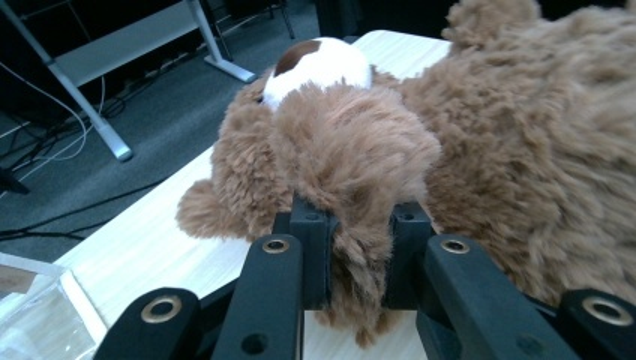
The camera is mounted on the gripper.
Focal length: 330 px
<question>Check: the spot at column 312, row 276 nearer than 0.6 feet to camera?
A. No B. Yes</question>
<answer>B. Yes</answer>
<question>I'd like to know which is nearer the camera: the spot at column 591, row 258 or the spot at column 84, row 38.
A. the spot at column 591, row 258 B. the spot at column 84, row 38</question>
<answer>A. the spot at column 591, row 258</answer>
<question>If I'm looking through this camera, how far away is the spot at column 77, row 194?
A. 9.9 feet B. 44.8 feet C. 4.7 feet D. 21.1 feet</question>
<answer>C. 4.7 feet</answer>
